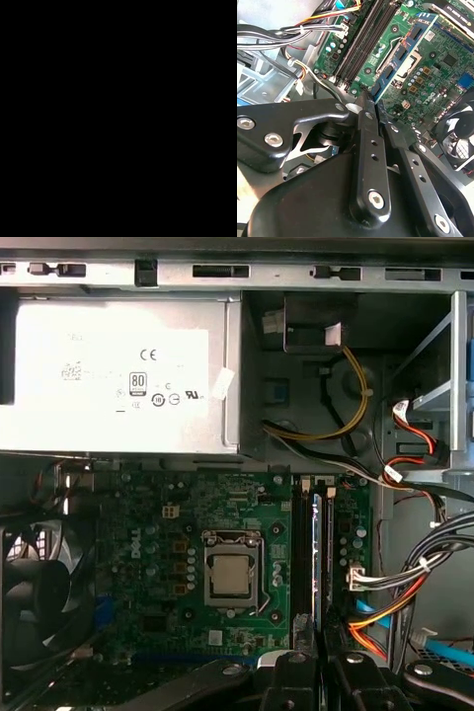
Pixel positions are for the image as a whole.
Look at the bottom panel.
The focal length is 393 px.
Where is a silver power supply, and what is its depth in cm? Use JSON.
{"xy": [107, 376], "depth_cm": 19.5}
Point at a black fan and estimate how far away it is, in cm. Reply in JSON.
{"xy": [35, 606], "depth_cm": 22.7}
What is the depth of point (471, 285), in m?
0.186
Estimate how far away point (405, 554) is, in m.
0.352
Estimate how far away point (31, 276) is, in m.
0.186
